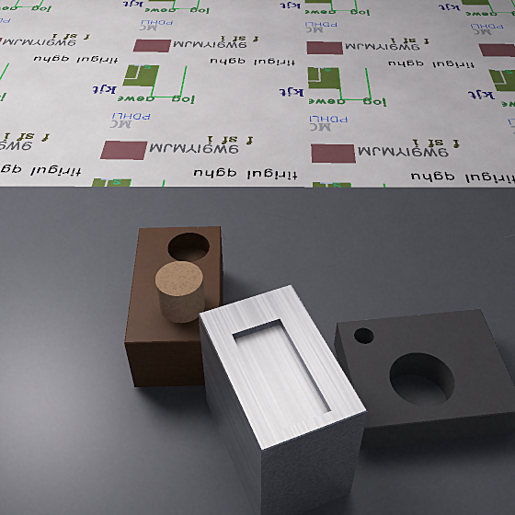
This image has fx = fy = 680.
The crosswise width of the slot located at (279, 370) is 0.9 in.
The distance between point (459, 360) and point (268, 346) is 4.5 in.
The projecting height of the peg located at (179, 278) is 0.8 in.
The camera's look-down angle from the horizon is 46°.
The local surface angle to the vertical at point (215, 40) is 90°.
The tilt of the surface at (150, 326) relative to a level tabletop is 0°.
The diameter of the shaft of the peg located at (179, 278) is 0.9 in.
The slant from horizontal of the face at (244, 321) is 0°.
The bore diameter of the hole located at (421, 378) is 1.3 in.
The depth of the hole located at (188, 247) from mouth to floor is 0.5 in.
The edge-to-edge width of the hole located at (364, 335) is 0.4 in.
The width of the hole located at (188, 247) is 0.9 in.
